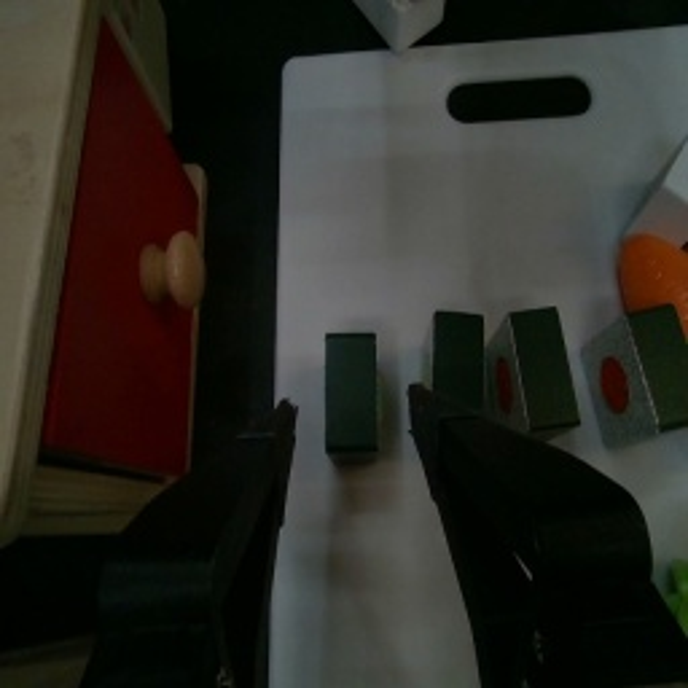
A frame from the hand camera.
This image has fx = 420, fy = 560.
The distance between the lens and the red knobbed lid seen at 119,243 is 14.8 cm.
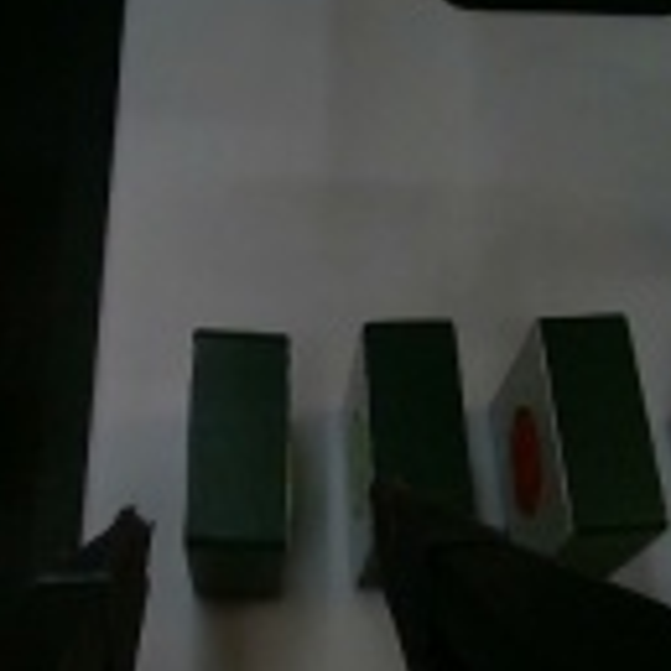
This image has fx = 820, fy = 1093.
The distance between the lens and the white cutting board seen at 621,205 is 23.9 cm.
